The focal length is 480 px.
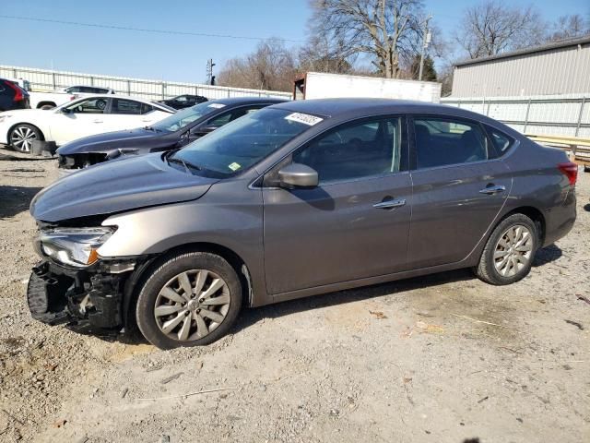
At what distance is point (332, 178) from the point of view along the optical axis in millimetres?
3605

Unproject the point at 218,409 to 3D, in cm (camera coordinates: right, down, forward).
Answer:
(-44, 107, 275)

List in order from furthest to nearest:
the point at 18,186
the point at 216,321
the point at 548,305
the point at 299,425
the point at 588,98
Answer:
the point at 588,98 > the point at 18,186 > the point at 548,305 > the point at 216,321 > the point at 299,425

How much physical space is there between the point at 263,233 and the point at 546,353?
2.24m

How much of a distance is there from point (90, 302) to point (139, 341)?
0.55 meters

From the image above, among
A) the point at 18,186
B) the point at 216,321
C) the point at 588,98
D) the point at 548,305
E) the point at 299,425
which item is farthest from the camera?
the point at 588,98

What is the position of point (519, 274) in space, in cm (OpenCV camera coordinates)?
(220, 52, 471)

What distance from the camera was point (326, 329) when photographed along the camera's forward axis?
3.68 metres

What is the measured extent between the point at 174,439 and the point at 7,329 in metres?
1.73

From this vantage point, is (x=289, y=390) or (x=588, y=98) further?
(x=588, y=98)

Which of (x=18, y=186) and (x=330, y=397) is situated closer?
(x=330, y=397)

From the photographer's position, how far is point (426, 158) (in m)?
3.99

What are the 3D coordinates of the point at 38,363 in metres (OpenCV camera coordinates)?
(-1.64, 0.90, 3.07)

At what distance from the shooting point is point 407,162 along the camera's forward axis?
3.90m

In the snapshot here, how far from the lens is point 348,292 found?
14.4 feet

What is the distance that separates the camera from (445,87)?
2453 inches

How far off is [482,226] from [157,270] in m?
2.84

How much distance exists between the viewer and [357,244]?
3.66 metres

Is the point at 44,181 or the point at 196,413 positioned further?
the point at 44,181

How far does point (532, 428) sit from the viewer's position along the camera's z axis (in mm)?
2709

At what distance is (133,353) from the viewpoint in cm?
327

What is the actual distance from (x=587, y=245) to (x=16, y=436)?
6368mm

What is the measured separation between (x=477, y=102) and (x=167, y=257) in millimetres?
27365
